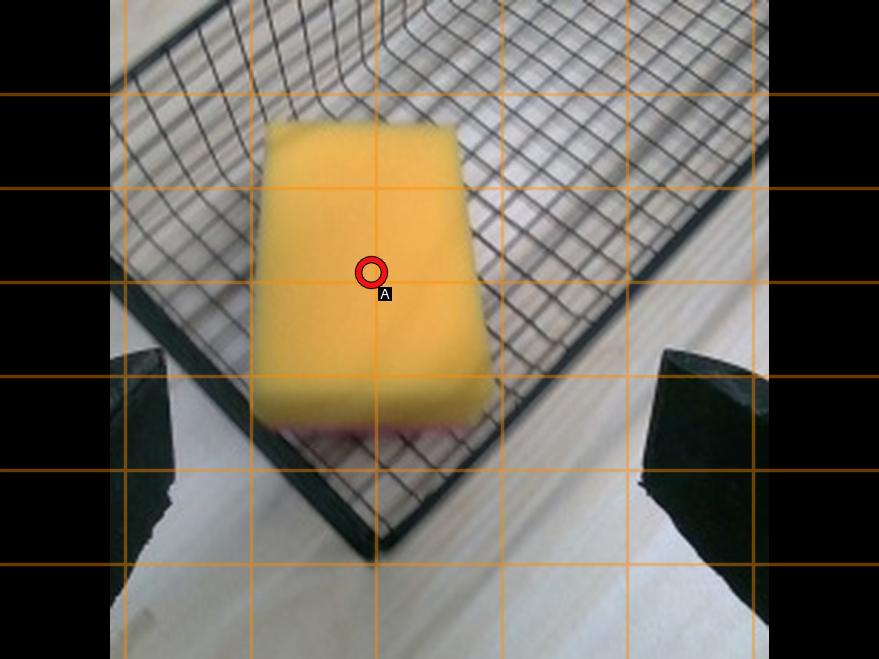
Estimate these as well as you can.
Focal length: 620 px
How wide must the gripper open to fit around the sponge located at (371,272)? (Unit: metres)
0.067 meters
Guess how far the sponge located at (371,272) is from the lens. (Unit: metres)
0.189 meters
